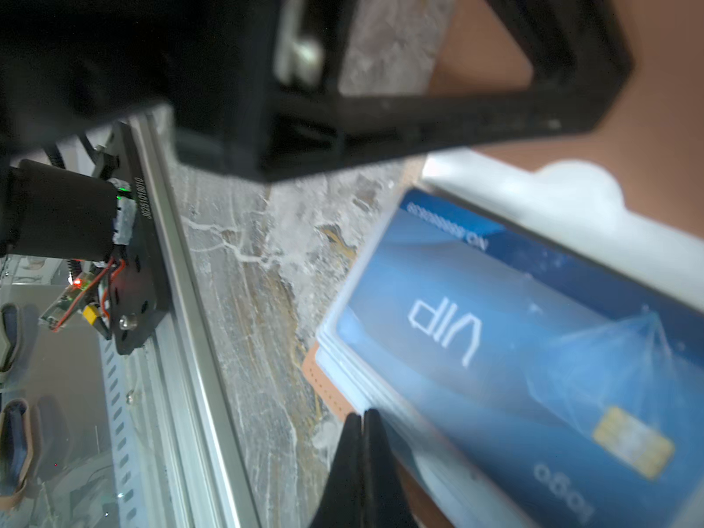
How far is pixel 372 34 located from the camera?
0.425ft

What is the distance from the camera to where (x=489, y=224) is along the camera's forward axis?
0.08m

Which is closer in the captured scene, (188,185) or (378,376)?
(378,376)

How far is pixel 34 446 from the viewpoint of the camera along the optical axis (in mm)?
344

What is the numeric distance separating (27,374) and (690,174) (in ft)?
2.00

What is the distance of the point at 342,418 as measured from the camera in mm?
104

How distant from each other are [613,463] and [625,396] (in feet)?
0.04

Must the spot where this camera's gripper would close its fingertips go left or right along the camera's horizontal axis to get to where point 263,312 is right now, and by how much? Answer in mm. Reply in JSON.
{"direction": "left", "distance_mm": 47}

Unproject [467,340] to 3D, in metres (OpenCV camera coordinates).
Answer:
(0.030, 0.019, 0.077)

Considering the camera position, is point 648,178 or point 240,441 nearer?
point 648,178

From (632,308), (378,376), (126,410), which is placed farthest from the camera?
(126,410)

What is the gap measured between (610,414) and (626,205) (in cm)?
4.4

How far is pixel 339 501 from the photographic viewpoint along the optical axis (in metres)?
0.06

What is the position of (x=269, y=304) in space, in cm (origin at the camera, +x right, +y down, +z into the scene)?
(-4.2, 1.9, 15.1)

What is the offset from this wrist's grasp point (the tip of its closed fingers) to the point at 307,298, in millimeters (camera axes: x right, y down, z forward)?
(-22, -34, 41)

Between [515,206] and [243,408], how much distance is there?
15.1 centimetres

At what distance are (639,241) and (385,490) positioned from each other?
7.7 cm

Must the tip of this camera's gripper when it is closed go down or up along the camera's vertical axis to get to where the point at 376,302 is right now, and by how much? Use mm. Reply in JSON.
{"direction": "up", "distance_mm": 38}

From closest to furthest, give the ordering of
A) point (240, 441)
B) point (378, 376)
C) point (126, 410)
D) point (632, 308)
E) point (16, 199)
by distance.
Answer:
point (632, 308)
point (378, 376)
point (240, 441)
point (16, 199)
point (126, 410)

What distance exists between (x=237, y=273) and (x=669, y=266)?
0.560 feet

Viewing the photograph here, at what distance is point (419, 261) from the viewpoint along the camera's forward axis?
86 millimetres

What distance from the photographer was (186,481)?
177mm

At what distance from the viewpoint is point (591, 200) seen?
0.07m

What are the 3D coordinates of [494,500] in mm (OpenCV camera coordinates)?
(34, 53, 70)

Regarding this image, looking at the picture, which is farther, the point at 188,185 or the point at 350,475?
the point at 188,185

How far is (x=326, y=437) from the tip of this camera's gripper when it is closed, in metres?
0.04

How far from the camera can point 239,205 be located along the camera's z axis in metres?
0.17
